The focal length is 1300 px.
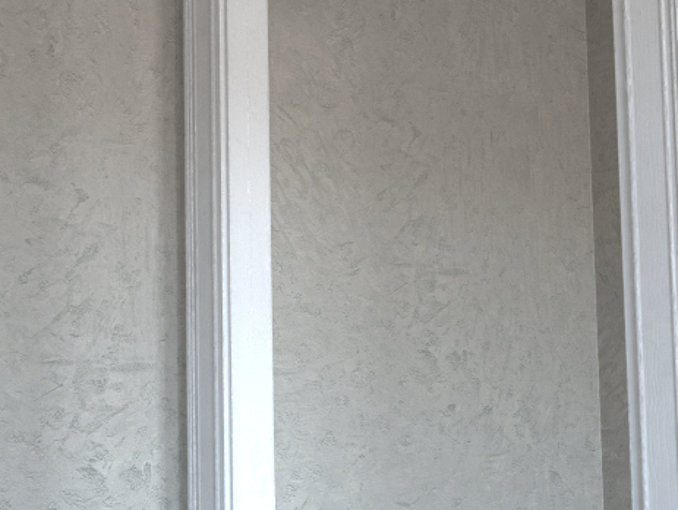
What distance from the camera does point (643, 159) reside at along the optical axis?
3096mm

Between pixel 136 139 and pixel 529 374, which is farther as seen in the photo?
pixel 529 374

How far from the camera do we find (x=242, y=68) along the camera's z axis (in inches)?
173

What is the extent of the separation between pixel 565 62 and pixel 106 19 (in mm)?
2505

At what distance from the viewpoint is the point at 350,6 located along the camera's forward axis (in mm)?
5189

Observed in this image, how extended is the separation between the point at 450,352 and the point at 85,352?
1.75m

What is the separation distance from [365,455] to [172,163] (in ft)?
4.51

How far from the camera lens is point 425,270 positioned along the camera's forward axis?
17.5 ft

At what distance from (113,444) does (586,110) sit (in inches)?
118

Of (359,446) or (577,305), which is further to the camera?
(577,305)

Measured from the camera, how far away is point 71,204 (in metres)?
4.22

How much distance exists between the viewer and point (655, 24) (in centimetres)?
310

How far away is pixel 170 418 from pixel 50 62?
1258 mm

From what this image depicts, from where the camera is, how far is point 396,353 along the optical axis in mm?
5160

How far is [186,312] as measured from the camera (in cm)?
439

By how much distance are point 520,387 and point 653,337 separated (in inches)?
104

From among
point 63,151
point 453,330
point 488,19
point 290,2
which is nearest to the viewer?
point 63,151

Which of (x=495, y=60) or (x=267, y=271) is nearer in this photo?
(x=267, y=271)

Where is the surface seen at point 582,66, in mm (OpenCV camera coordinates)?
(1129, -876, 6177)

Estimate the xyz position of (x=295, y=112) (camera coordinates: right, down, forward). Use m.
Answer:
(-0.17, -0.54, 4.93)

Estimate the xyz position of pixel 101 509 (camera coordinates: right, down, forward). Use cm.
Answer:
(-78, 83, 418)

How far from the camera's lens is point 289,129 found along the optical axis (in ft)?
16.1

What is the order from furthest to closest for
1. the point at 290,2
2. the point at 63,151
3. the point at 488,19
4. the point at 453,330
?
the point at 488,19
the point at 453,330
the point at 290,2
the point at 63,151
